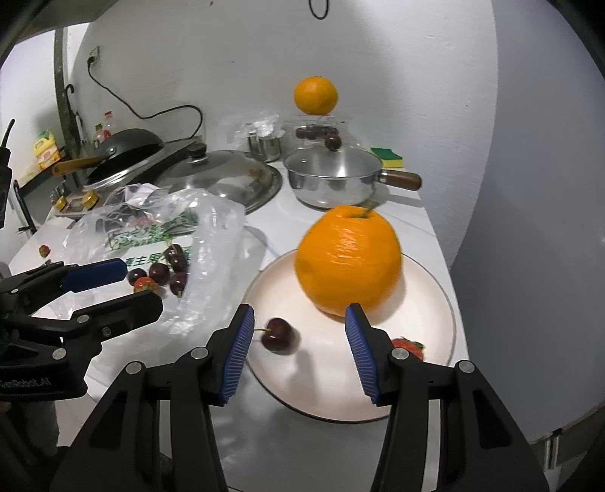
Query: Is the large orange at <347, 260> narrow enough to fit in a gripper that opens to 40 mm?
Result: no
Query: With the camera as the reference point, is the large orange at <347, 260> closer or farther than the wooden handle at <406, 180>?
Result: closer
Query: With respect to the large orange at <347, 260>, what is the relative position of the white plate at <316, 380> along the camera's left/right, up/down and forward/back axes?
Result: left: 20 mm, down: 95 mm, forward: 4 mm
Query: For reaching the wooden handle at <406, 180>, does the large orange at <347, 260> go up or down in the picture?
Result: up
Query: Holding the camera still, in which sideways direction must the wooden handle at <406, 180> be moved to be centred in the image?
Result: left
